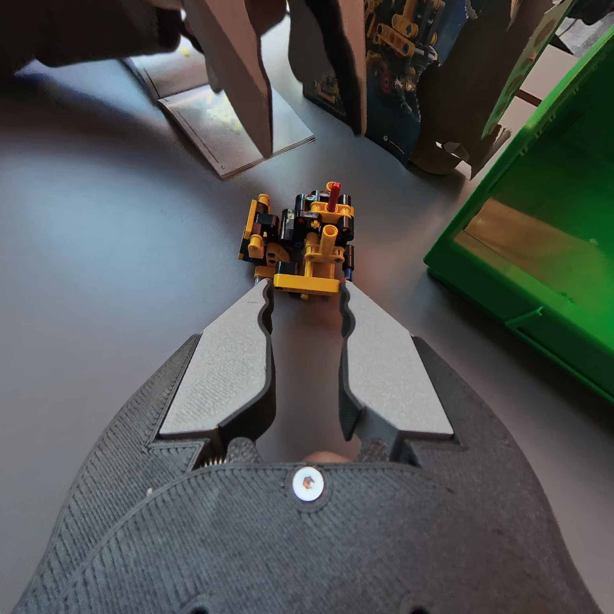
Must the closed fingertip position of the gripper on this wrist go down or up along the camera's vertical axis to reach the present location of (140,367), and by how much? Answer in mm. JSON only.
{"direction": "down", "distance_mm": 50}

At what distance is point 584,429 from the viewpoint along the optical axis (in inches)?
6.33

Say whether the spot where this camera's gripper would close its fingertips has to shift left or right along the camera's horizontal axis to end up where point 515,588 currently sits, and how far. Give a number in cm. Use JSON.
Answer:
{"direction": "right", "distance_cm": 3.1}

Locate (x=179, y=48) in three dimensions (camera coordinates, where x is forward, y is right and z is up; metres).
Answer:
(0.248, -0.123, 0.249)

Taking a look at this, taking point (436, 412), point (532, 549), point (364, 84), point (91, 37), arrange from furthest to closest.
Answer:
point (91, 37) → point (364, 84) → point (436, 412) → point (532, 549)

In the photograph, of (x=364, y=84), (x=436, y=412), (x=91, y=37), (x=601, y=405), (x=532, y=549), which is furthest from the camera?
(x=91, y=37)

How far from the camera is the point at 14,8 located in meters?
0.187

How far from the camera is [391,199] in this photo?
0.739 ft

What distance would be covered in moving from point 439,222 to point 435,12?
0.428ft

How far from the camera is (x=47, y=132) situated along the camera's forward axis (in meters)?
0.219

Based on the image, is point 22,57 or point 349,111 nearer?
point 349,111

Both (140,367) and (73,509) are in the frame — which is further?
(140,367)

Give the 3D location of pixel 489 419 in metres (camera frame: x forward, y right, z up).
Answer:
(0.066, 0.047, -0.029)

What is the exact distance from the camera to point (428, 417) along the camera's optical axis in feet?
0.218

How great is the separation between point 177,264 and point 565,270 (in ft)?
0.989

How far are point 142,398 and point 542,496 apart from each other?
0.095 m

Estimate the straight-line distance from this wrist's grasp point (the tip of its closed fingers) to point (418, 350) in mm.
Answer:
81

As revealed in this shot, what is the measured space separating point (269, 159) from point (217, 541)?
10.04 inches

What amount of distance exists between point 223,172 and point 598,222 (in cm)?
33.9

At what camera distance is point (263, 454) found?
0.460ft

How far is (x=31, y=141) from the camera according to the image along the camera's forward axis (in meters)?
0.213

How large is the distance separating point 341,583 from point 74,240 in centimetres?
23.8

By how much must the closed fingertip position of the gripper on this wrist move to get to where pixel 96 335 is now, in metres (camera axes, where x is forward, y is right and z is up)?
(0.004, -0.128, -0.031)

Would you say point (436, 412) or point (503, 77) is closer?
point (436, 412)

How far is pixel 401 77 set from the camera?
0.199 m

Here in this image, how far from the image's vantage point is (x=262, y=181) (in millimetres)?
220

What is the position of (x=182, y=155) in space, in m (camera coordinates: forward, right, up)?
(0.223, -0.108, 0.131)
